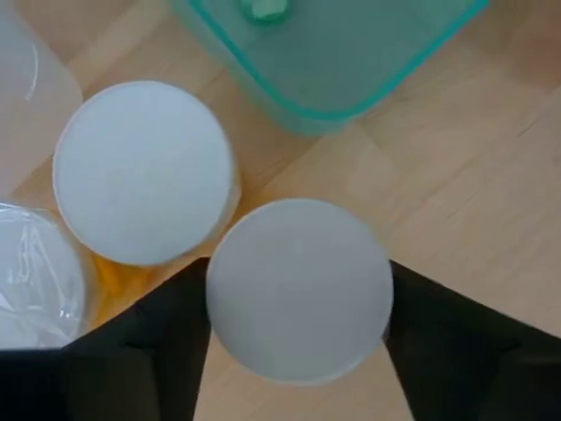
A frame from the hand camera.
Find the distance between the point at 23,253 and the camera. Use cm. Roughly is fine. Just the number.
9
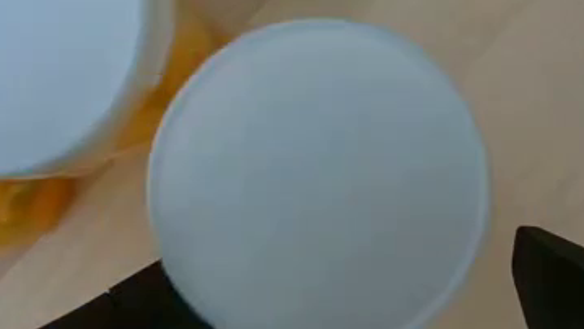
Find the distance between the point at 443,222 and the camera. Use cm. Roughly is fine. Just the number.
7
